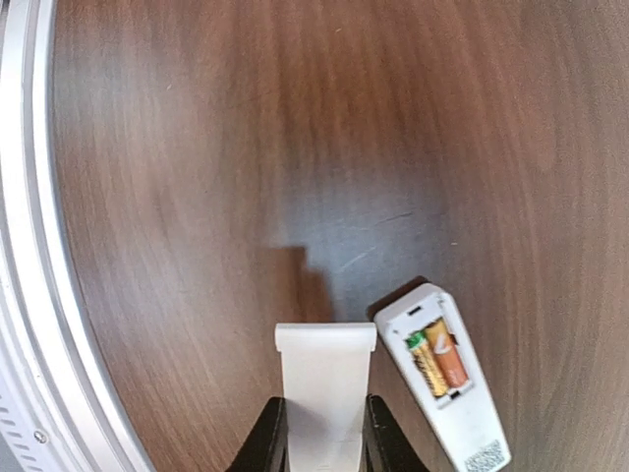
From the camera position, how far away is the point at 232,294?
0.492ft

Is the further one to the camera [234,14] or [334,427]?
[234,14]

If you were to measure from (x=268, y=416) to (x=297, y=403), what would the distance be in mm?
12

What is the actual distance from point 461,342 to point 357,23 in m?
0.164

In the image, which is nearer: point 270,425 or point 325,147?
point 270,425

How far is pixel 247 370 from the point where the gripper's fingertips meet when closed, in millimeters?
74

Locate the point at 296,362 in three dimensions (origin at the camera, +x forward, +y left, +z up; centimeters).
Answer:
(8.5, 0.6, -3.4)

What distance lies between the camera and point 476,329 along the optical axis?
6.60 inches

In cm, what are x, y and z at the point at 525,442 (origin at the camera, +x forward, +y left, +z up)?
(18.8, -15.9, -16.0)

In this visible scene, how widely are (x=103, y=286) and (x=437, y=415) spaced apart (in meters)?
0.183

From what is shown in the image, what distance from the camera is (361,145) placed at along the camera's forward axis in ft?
0.490

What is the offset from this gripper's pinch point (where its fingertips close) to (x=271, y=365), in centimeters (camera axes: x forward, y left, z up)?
(6.4, 2.5, -1.1)

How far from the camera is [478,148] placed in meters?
0.156

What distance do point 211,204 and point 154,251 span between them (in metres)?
0.036

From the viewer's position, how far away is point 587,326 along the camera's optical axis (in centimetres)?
18.2

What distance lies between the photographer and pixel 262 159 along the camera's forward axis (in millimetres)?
145

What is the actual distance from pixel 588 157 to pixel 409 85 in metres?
0.137

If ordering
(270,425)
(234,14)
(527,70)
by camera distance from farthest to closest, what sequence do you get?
(527,70)
(234,14)
(270,425)

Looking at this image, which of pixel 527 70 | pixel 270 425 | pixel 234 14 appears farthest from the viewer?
pixel 527 70

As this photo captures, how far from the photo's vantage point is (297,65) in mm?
142

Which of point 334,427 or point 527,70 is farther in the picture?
point 527,70

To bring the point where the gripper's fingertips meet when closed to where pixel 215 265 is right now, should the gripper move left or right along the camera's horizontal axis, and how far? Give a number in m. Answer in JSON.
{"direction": "left", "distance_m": 0.049}

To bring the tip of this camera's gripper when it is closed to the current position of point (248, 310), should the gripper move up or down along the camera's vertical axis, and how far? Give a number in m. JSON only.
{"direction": "up", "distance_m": 0.019}

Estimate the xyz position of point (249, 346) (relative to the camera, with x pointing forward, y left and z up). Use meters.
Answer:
(0.153, 0.034, -0.055)

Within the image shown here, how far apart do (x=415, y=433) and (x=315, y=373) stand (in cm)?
13.2

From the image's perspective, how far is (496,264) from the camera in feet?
0.540

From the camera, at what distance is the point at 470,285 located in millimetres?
164
